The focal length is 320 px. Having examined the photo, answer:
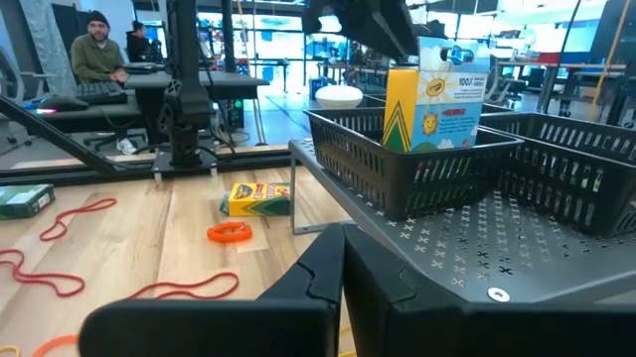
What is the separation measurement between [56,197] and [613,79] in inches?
137.34

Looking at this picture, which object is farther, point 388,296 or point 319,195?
point 319,195

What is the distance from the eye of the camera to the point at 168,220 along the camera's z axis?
48.9cm

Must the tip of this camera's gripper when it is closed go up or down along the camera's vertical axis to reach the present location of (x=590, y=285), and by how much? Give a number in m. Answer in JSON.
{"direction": "down", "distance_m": 0.035}

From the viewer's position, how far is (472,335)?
0.036m

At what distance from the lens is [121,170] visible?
2.063ft

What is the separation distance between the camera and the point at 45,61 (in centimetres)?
342.9

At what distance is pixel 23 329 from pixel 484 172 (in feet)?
1.386

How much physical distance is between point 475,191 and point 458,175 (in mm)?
30

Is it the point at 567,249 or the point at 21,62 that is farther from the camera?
the point at 21,62

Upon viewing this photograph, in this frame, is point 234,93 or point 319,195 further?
point 234,93

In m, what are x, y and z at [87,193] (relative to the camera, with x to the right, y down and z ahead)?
(-0.408, 0.024, 0.573)

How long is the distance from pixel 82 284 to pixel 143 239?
9.6 cm

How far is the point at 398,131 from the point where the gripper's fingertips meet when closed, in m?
0.126

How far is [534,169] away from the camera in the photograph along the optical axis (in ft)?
0.750

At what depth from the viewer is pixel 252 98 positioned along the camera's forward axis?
119.2 centimetres

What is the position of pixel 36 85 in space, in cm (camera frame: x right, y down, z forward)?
(-304.2, -103.5, 347.4)

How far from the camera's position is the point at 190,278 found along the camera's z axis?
368 mm

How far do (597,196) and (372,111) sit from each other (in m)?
0.204

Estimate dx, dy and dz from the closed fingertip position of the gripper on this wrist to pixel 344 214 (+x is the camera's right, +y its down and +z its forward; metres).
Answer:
(0.037, 0.037, 0.413)

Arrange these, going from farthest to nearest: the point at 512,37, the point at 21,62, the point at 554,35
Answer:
the point at 512,37 > the point at 554,35 > the point at 21,62

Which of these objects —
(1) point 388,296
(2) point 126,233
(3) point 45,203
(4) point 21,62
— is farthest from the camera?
(4) point 21,62

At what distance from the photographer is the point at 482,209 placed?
23.9 centimetres

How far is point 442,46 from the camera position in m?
0.195

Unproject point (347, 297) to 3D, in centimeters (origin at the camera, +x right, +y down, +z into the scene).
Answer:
(0.9, 3.4, 9.3)

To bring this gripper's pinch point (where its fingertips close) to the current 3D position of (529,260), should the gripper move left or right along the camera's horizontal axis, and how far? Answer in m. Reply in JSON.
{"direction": "right", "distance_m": 0.110}

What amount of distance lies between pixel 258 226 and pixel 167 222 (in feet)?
0.455
